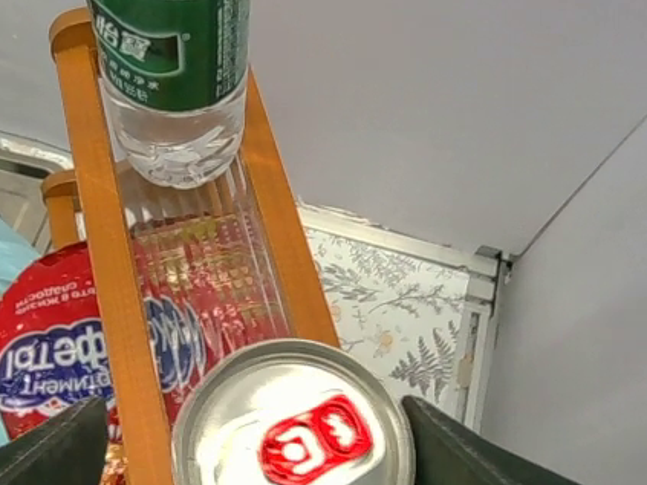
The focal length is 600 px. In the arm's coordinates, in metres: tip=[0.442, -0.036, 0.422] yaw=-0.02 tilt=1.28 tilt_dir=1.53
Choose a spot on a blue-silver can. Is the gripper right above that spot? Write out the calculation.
Blue-silver can: at (289, 458)
Where the gripper would land: (251, 411)
Gap right in the image ≈ 0.007 m
Gap up in the image ≈ -0.014 m
Image right, in the arm's axes = (cos(yaw), sin(yaw)) = (cos(-0.02), sin(-0.02)) = (1.000, -0.020)
Image up, in the arm's axes = (-sin(yaw), cos(yaw)) = (0.020, 1.000)
Move = gap right × image right + gap up × image up = 0.007 × (1.000, -0.020) + (-0.014) × (0.020, 1.000) = (0.007, -0.014) m
New position = tip + move = (0.442, -0.036) + (0.007, -0.014) = (0.449, -0.050) m
Distance to move = √(0.007² + (-0.014)²) = 0.016 m
Lined up (within 0.02 m)? 0.016 < 0.02, so yes
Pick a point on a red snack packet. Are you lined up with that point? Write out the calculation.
Red snack packet: at (72, 374)
Where the gripper would land: (251, 411)
Gap right in the image ≈ -0.094 m
Gap up in the image ≈ 0.072 m
Image right, in the arm's axes = (cos(yaw), sin(yaw)) = (cos(-0.02), sin(-0.02)) = (1.000, -0.020)
Image up, in the arm's axes = (-sin(yaw), cos(yaw)) = (0.020, 1.000)
Move = gap right × image right + gap up × image up = -0.094 × (1.000, -0.020) + 0.072 × (0.020, 1.000) = (-0.093, 0.074) m
New position = tip + move = (0.442, -0.036) + (-0.093, 0.074) = (0.349, 0.038) m
Distance to move = √((-0.093)² + 0.074²) = 0.119 m
Lined up (within 0.02 m)? 0.119 ≥ 0.02, so no
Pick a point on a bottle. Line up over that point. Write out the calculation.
Bottle: at (170, 54)
Where the gripper would land: (251, 411)
Gap right in the image ≈ -0.031 m
Gap up in the image ≈ 0.140 m
Image right, in the arm's axes = (cos(yaw), sin(yaw)) = (cos(-0.02), sin(-0.02)) = (1.000, -0.020)
Image up, in the arm's axes = (-sin(yaw), cos(yaw)) = (0.020, 1.000)
Move = gap right × image right + gap up × image up = -0.031 × (1.000, -0.020) + 0.140 × (0.020, 1.000) = (-0.028, 0.141) m
New position = tip + move = (0.442, -0.036) + (-0.028, 0.141) = (0.414, 0.105) m
Distance to move = √((-0.028)² + 0.141²) = 0.144 m
Lined up already (within 0.02 m)? 0.144 ≥ 0.02, so no
